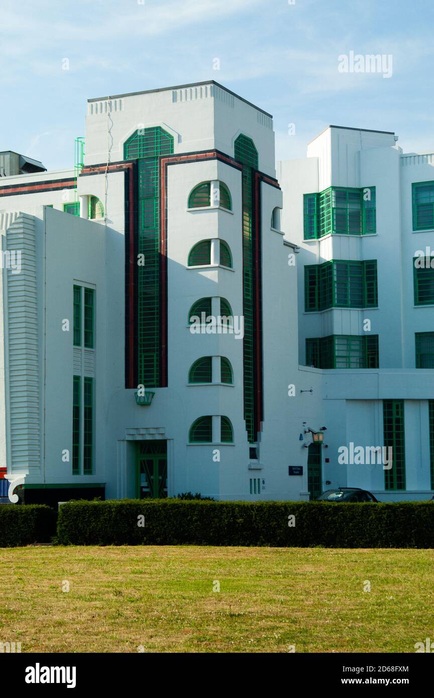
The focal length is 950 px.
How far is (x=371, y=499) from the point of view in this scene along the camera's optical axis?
111 feet

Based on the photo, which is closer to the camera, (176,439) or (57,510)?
(57,510)

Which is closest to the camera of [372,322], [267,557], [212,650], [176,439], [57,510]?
[212,650]

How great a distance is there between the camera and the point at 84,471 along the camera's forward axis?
3388cm

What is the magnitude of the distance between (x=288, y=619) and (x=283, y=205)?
1290 inches

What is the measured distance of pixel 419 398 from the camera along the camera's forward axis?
134ft

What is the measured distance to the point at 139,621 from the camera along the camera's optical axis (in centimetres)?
1359

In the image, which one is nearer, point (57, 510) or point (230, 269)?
point (57, 510)

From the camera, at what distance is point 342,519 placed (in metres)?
24.2

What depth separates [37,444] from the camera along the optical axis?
31109 mm

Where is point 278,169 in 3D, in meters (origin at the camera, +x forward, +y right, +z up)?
(47.38, 3.05, 8.98)

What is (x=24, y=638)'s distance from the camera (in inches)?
487

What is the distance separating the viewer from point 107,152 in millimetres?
36969

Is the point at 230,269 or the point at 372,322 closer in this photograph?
the point at 230,269

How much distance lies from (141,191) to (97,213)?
7.00ft

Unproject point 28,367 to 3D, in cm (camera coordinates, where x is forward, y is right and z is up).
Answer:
(3102, -616, -62)

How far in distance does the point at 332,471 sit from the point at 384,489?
2.35 meters

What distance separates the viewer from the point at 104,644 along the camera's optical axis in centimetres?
1216

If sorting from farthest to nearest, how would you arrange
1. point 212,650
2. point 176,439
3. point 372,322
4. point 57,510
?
point 372,322 > point 176,439 > point 57,510 > point 212,650

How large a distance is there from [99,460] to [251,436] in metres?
5.95

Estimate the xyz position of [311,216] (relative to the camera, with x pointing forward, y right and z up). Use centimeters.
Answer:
(4678, 465, 656)

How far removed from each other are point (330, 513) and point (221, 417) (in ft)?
35.0

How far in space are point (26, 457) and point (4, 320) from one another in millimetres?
4572
